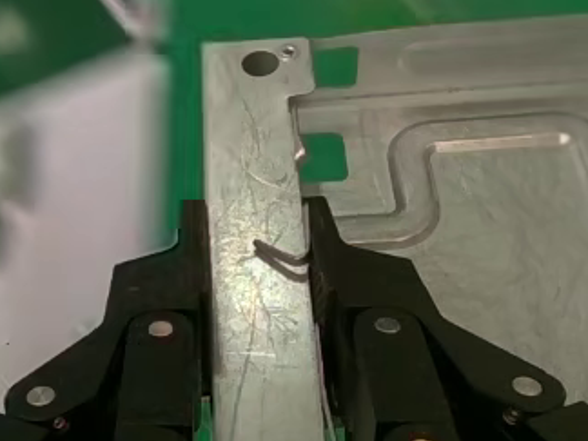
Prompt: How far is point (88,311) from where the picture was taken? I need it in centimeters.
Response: 64.2 centimeters.

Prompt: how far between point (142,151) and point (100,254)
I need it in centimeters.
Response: 11.3 centimeters.

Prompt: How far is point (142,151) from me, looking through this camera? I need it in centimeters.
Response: 73.0 centimeters.

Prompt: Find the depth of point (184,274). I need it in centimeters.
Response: 13.4 centimeters.

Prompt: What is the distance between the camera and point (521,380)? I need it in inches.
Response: 4.4 inches.

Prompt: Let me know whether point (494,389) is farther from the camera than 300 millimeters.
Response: Nope.

